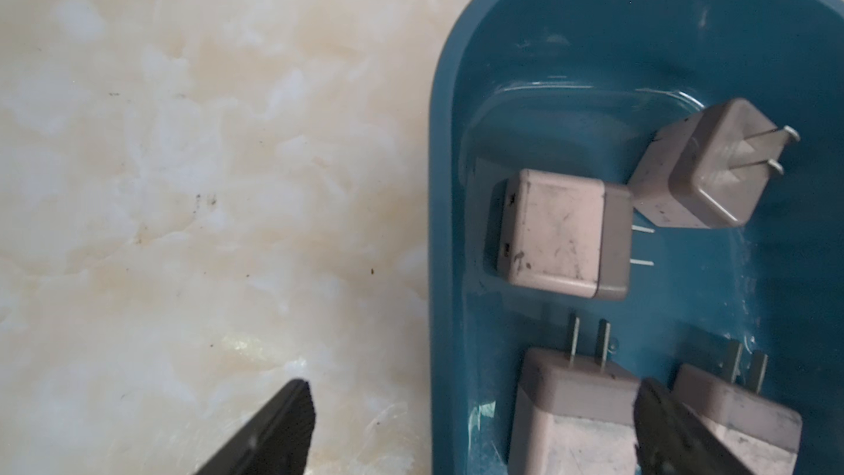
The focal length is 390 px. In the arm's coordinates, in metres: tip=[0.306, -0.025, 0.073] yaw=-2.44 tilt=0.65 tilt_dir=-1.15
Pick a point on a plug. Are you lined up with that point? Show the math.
Plug: pixel (569, 228)
Where the gripper would land, going straight down: (473, 395)
Offset right in the image ~ 0.041 m
Offset up in the image ~ 0.041 m
Image right, in the arm's axes = (cos(yaw), sin(yaw)) = (cos(-2.44), sin(-2.44)) = (-0.764, -0.645)
Image up, in the arm's axes = (-sin(yaw), cos(yaw)) = (0.645, -0.764)
Move = offset right * image right + offset up * image up = 0.041 * (-0.764, -0.645) + 0.041 * (0.645, -0.764) = (-0.005, -0.058) m
Goal = tip + move = (0.306, -0.025) + (-0.005, -0.058) = (0.301, -0.083) m
Distance to move = sqrt((-0.005)**2 + (-0.058)**2) = 0.058 m
Lined up (within 0.02 m)? 0.058 >= 0.02, so no
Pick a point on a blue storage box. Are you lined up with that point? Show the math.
Blue storage box: pixel (595, 45)
Where the gripper would land, going straight down: (473, 395)
Offset right in the image ~ 0.057 m
Offset up in the image ~ 0.109 m
Image right, in the arm's axes = (cos(yaw), sin(yaw)) = (cos(-2.44), sin(-2.44)) = (-0.764, -0.645)
Image up, in the arm's axes = (-sin(yaw), cos(yaw)) = (0.645, -0.764)
Move = offset right * image right + offset up * image up = 0.057 * (-0.764, -0.645) + 0.109 * (0.645, -0.764) = (0.027, -0.120) m
Goal = tip + move = (0.306, -0.025) + (0.027, -0.120) = (0.333, -0.145) m
Distance to move = sqrt(0.027**2 + (-0.120)**2) = 0.123 m
Lined up (within 0.02 m)? 0.123 >= 0.02, so no
